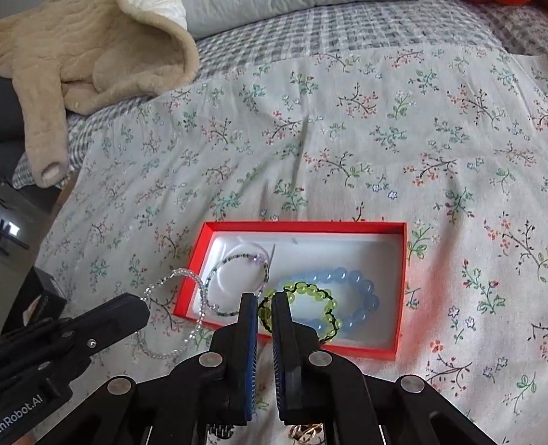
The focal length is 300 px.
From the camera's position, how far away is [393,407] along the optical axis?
0.208ft

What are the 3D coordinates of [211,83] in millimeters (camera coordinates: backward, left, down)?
(-456, 104, -236)

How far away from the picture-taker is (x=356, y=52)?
373 millimetres

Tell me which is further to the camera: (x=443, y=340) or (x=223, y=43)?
(x=223, y=43)

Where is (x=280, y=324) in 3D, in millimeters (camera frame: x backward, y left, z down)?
(-98, -3, 35)

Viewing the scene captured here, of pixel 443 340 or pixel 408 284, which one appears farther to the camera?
pixel 408 284

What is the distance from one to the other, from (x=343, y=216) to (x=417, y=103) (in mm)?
198

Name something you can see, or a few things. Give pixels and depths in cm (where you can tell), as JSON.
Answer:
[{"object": "red box", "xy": [401, 297], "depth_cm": 17.3}, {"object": "thin green beaded bracelet", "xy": [238, 282]}, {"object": "small black clip", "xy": [221, 431], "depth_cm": 21.4}, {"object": "gold ring", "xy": [305, 434]}, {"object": "clear crystal bracelet", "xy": [173, 313]}, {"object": "chunky blue bead bracelet", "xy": [353, 301]}]

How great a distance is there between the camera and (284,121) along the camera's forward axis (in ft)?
1.308

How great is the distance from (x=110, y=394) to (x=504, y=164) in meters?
0.356

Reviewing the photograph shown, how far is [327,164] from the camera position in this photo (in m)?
0.327

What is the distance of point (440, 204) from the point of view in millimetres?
252

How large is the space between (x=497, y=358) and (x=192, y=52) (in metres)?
0.613

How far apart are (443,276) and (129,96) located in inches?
26.78

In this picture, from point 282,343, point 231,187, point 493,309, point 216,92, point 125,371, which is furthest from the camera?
point 216,92

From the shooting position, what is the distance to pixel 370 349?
0.537ft

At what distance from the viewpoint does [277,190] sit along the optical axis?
0.329 metres

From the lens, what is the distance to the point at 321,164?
33.1 cm
